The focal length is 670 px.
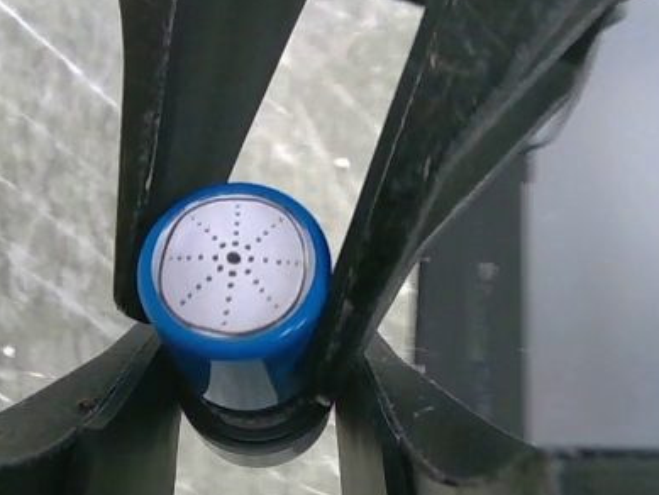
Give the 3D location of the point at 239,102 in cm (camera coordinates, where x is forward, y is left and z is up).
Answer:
(11.5, 1.6, 2.5)

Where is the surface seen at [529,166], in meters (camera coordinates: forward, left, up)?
(0.591, -0.175, 0.071)

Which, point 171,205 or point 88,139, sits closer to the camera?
point 171,205

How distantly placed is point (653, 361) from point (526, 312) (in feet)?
0.655

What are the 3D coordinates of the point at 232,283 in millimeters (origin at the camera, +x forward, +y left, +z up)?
(87, 13, -5)

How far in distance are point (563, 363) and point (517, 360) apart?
0.063m

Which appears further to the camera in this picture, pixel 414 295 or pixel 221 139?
pixel 414 295

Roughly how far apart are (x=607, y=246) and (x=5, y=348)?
54.3cm

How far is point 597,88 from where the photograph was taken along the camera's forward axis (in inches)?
27.72

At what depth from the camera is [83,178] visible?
13.28 inches

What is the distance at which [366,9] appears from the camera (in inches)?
19.80

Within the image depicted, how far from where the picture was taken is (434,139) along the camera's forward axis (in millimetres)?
80

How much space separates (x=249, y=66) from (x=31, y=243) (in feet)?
0.790

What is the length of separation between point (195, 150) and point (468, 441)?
0.191 feet

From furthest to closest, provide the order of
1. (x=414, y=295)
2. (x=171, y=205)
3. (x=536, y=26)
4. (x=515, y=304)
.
(x=515, y=304) > (x=414, y=295) > (x=171, y=205) > (x=536, y=26)

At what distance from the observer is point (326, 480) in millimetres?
393

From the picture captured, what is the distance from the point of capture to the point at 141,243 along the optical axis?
97mm

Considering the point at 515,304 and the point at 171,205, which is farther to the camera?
the point at 515,304

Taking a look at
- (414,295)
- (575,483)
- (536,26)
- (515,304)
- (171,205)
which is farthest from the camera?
(515,304)

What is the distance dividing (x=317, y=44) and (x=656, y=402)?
0.464 m

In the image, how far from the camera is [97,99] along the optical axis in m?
0.351

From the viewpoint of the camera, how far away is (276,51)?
0.125 m

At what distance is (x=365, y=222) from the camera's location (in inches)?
3.39
